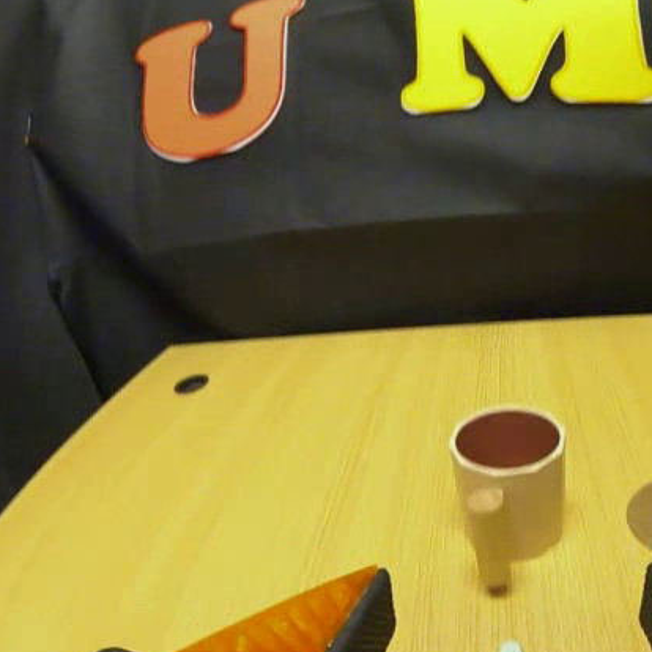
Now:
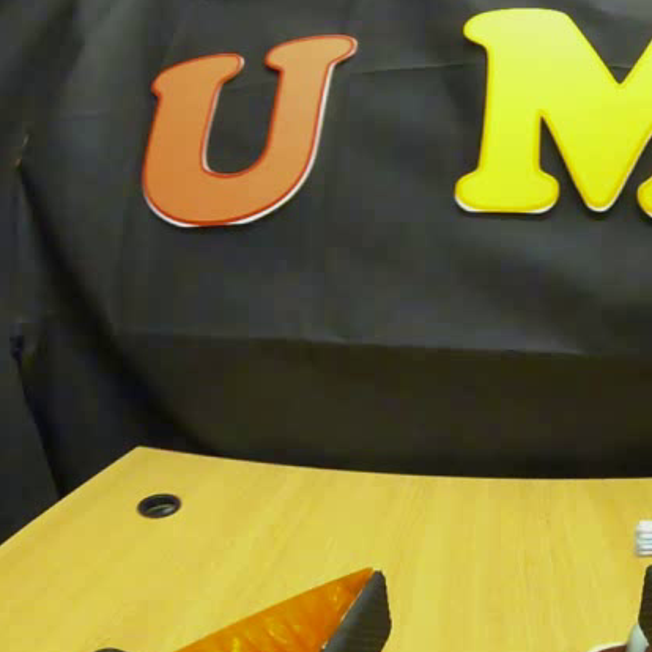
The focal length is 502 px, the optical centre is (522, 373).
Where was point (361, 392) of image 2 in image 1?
[347, 266]
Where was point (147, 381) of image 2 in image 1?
[170, 289]
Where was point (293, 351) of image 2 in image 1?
[290, 242]
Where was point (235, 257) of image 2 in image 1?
[230, 176]
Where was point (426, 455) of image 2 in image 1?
[405, 311]
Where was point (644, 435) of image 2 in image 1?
[583, 279]
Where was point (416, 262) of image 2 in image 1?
[377, 158]
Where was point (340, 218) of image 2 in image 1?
[312, 133]
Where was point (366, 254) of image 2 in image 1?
[336, 157]
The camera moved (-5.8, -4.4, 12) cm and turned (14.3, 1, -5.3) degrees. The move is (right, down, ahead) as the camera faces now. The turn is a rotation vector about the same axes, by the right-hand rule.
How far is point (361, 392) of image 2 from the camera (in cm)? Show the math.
Same point in image 1: (347, 266)
Lens distortion: too large to triangulate
Depth ≈ 48.3 cm
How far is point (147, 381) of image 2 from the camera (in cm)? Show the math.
Same point in image 1: (170, 289)
Lens distortion: too large to triangulate
Depth ≈ 47.1 cm
